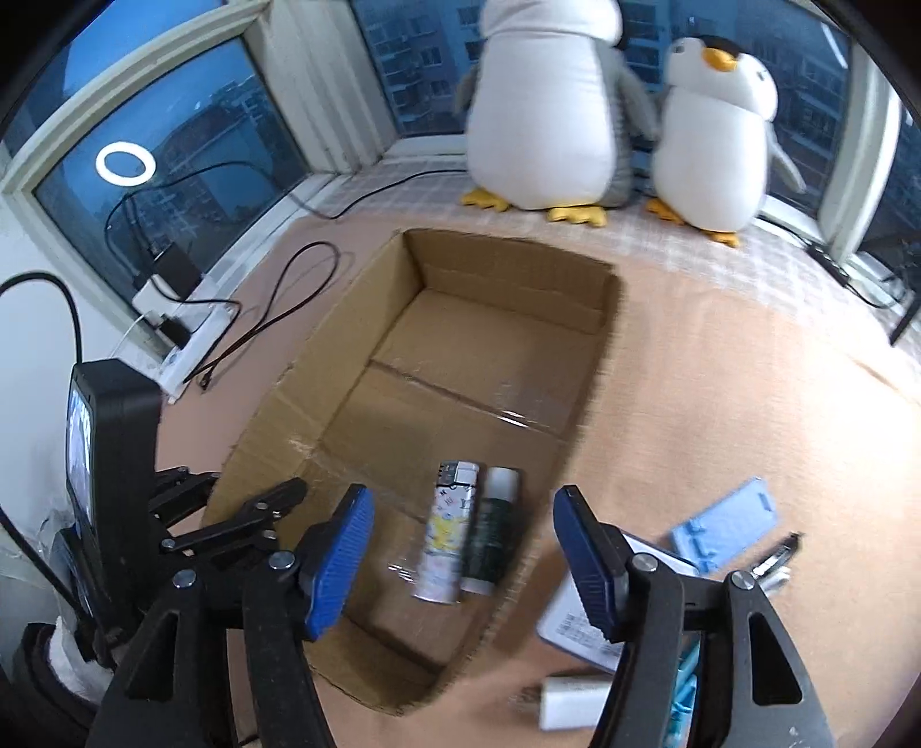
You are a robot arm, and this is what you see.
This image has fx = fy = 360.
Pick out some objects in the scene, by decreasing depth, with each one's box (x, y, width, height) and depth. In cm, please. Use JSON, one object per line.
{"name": "white power strip", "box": [156, 304, 78, 99], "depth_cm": 31.2}
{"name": "black power adapter", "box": [158, 317, 34, 32], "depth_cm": 30.5}
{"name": "black power adapter", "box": [154, 243, 49, 58], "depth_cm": 28.9}
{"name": "cardboard box", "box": [206, 229, 413, 485], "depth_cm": 25.9}
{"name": "dark green bottle", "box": [460, 467, 60, 128], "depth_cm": 17.3}
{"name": "blue plastic case", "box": [671, 478, 107, 95], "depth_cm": 16.0}
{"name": "small white box", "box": [536, 533, 163, 140], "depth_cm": 14.4}

